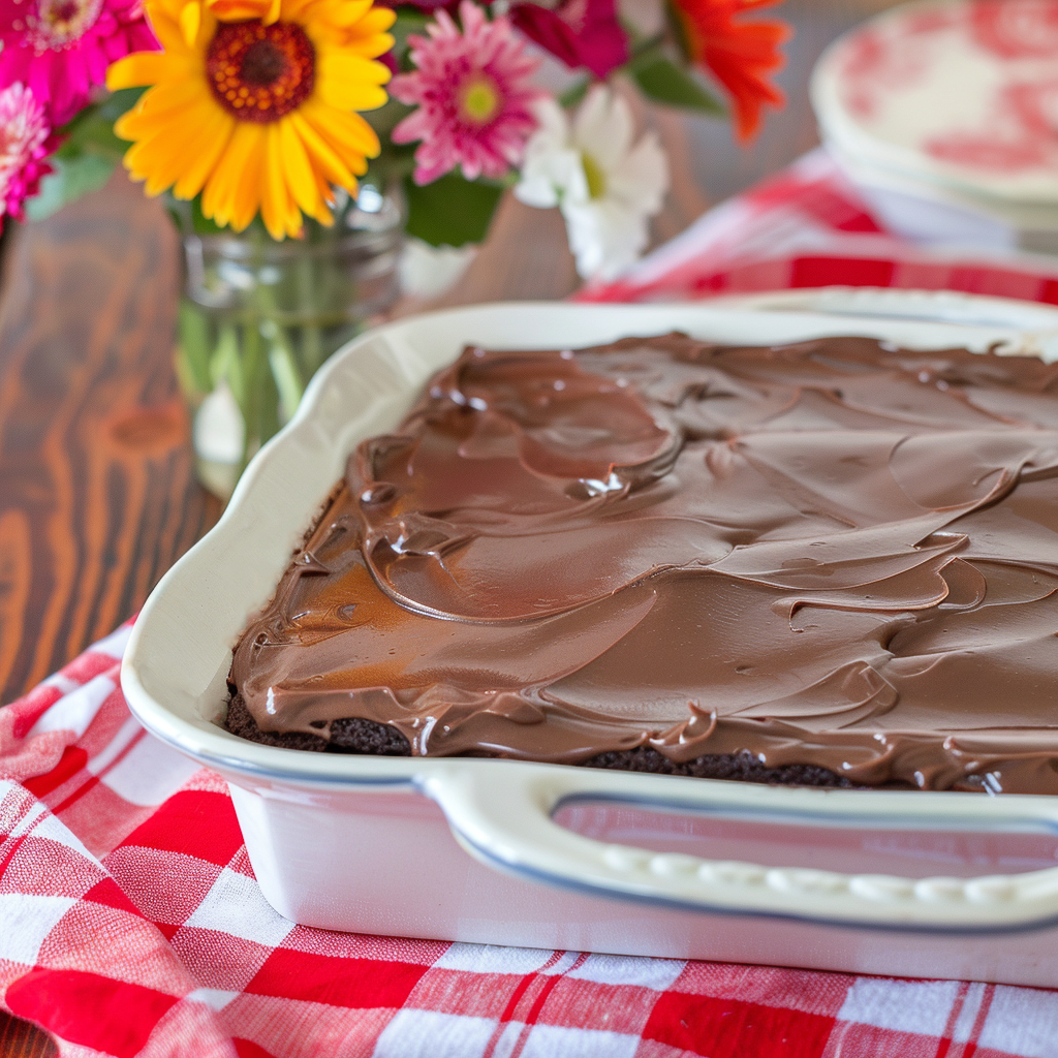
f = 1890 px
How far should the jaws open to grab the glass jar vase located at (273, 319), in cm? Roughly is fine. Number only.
8

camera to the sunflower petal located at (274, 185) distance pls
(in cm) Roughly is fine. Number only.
61

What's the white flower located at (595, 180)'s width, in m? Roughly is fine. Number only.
0.06

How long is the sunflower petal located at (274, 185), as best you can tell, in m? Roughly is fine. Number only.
0.04

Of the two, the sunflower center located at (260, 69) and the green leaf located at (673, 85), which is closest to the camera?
sunflower center

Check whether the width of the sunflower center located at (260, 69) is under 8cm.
yes

